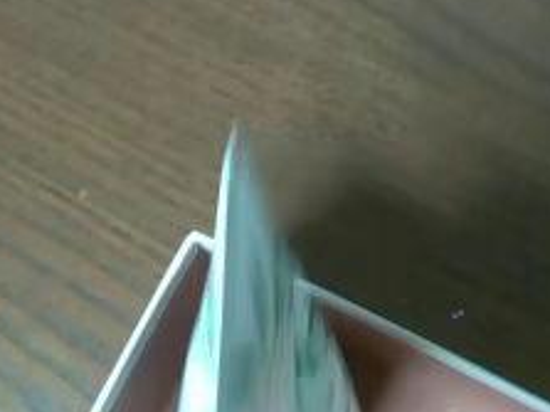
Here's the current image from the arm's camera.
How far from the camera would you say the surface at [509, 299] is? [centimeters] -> 28.3
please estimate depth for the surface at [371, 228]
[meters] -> 0.290
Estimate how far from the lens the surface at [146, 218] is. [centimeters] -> 29.4
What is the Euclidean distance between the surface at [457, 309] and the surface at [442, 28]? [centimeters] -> 10.5
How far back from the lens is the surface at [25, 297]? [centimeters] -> 28.9
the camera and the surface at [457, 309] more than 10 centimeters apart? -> yes
